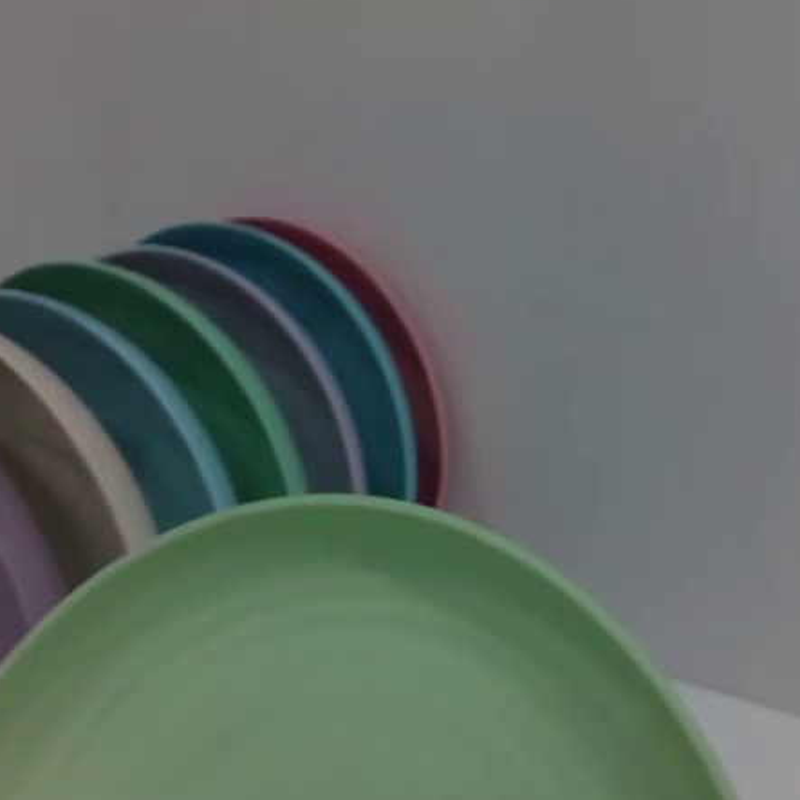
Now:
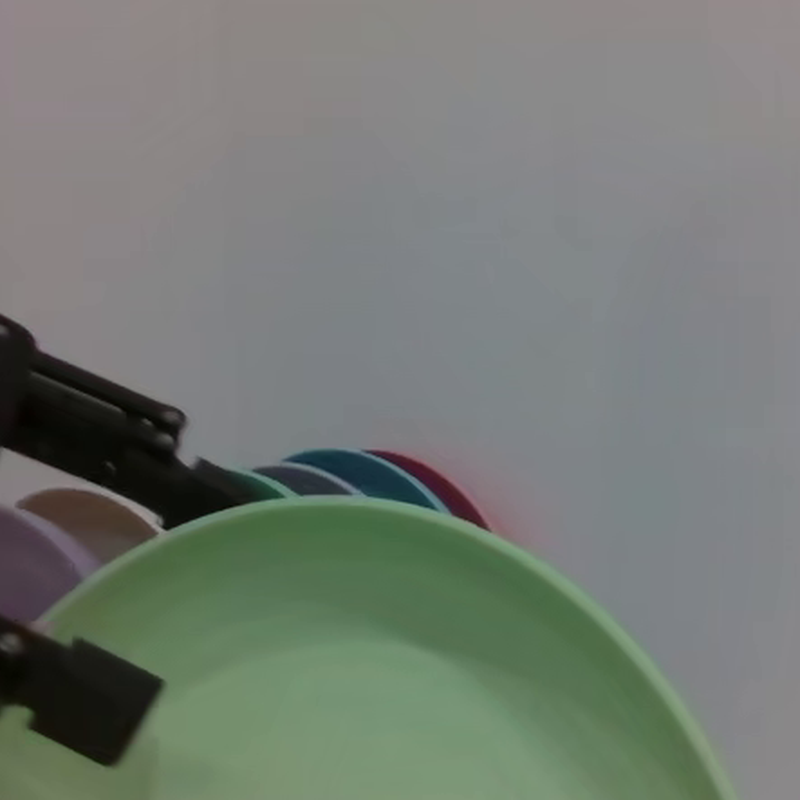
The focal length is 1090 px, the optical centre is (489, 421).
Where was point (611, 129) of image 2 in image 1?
out of view
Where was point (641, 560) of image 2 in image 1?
[568, 333]
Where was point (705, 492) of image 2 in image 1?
[634, 256]
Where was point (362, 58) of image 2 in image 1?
out of view
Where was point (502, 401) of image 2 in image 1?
[401, 162]
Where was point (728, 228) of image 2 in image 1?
out of view
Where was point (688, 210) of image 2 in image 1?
out of view
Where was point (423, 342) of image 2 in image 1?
[301, 92]
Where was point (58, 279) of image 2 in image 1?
out of view
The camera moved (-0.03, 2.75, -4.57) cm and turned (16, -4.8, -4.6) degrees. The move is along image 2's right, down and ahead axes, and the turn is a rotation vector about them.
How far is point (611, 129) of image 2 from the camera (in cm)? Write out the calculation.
In image 1: out of view, so can't triangulate
Depth by eye ~ 43.2 cm
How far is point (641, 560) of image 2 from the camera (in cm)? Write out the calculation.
In image 1: (568, 333)
Lens distortion: small
With the camera's turn undone = (568, 333) rotated by (-16, 4.8, 4.6) degrees = (658, 652)
Disparity in y = 652 - 560 = 92 px
Pixels from centre = 652 - 421 = 231 px
Depth = (focal length * move down - pixels from centre * move ahead) / disparity = (1090 * 2.75 - 231 * (-4.57)) / 92 = (2997.5 - (-1055.67)) / 92 = 4053.17 / 92 = 44.1 cm
